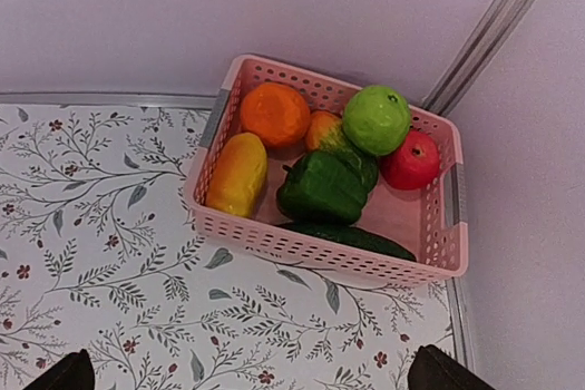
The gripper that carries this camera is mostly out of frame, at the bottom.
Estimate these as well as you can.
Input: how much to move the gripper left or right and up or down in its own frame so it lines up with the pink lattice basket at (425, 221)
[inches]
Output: 8.8 inches to the right / 5.7 inches down
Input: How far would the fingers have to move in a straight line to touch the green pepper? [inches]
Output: 11.7 inches
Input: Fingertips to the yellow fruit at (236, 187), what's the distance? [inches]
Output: 11.3 inches
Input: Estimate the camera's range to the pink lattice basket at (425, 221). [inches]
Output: 17.2 inches
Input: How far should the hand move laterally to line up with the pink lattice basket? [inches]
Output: 8.8 inches to the right
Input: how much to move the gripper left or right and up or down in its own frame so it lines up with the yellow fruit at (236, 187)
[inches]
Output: 0.4 inches to the left / 3.1 inches down
